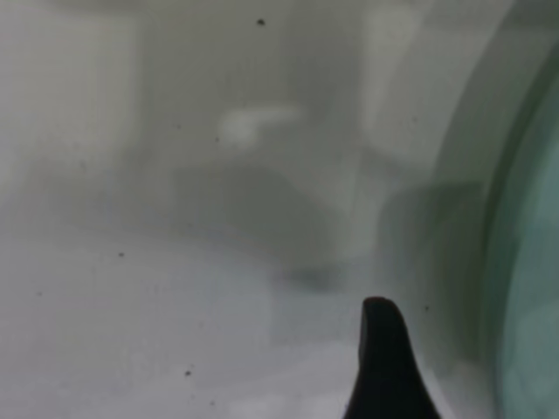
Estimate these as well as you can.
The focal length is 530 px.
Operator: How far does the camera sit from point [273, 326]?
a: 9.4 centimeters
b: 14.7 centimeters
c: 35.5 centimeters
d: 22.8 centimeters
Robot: b
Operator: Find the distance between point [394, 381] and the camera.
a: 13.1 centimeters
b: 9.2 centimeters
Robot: b
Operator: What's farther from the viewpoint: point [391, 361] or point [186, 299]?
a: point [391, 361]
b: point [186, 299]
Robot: b
